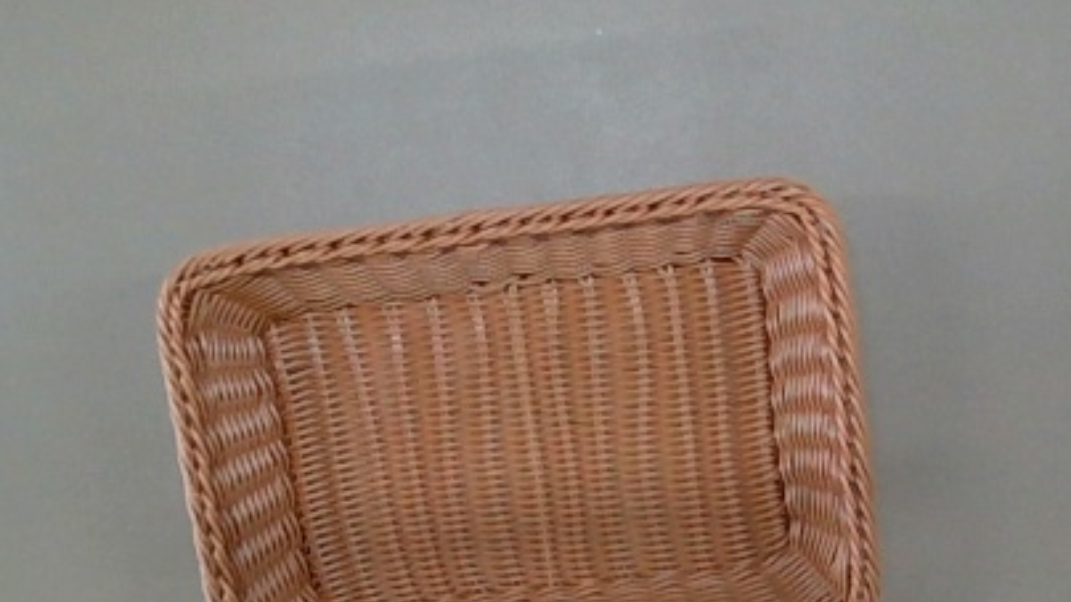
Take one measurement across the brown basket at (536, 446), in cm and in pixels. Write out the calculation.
Actual size ~ 32.8 cm
Edges: (188, 487), (859, 407)
Size in the image = sqrt((859 - 188)**2 + (487 - 407)**2) = 676 px
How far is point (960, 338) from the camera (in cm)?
57.0
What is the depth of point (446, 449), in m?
0.567
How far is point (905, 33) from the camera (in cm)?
54.6
